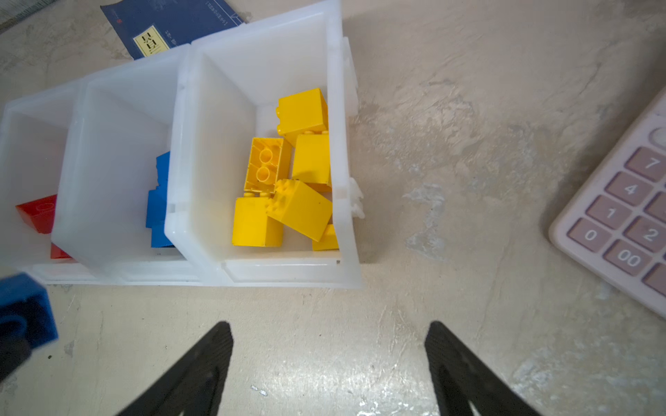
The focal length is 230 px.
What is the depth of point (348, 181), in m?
0.135
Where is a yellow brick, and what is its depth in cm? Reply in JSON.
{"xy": [257, 230], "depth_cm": 19.3}
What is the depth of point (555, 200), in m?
0.170
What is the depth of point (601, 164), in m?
0.154
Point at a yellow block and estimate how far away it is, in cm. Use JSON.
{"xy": [299, 207], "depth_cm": 17.8}
